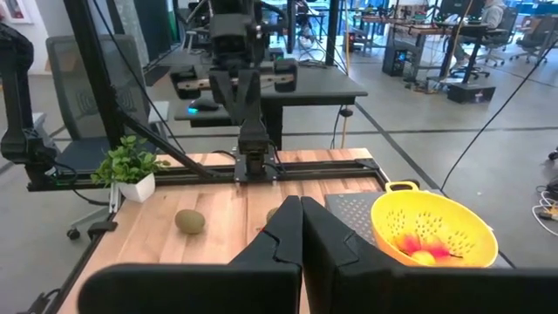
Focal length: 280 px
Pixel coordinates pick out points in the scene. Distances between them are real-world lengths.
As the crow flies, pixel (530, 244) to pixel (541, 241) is 0.09m.
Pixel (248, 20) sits 0.38m from the camera.
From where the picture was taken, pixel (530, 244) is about 1.75m away.
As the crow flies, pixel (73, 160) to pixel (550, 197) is 3.23m.
